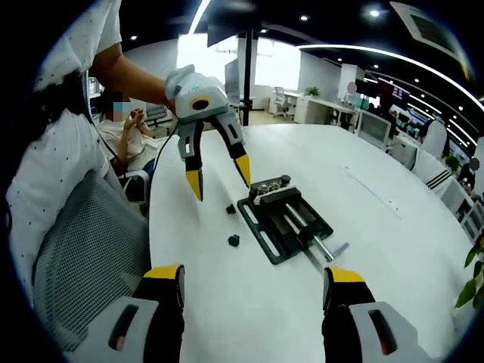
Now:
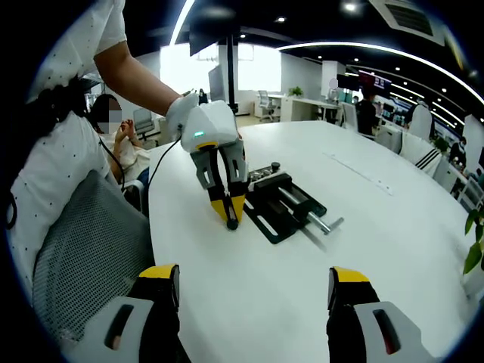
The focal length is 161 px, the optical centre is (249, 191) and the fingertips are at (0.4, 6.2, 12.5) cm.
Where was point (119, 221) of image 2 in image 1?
[117, 224]
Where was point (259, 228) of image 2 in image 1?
[261, 245]
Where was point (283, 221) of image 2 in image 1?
[287, 242]
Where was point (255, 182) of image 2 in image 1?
[262, 196]
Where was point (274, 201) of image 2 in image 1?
[279, 215]
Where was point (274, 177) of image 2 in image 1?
[283, 191]
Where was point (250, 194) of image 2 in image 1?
[255, 207]
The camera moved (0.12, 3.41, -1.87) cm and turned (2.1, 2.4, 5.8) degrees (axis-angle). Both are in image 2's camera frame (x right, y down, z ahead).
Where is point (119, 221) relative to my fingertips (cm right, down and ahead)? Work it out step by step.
Same point in image 1: (117, 224)
Lens distortion: too large to triangulate
Depth by eye ≈ 21.5 cm
Right of the camera ≈ -23.2 cm
Down from the camera ≈ 5.3 cm
Offset = (right, down, depth) - fingertips = (-23.2, 5.3, 21.5) - (0.4, 6.2, 12.5) = (-23.6, -0.9, 9.0) cm
Between the fingers? no
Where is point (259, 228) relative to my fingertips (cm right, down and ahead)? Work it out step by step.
Same point in image 1: (261, 245)
Lens distortion: too large to triangulate
Depth by eye ≈ 27.3 cm
Right of the camera ≈ 1.9 cm
Down from the camera ≈ 6.3 cm
Offset = (right, down, depth) - fingertips = (1.9, 6.3, 27.3) - (0.4, 6.2, 12.5) = (1.5, 0.1, 14.8) cm
Between the fingers? no
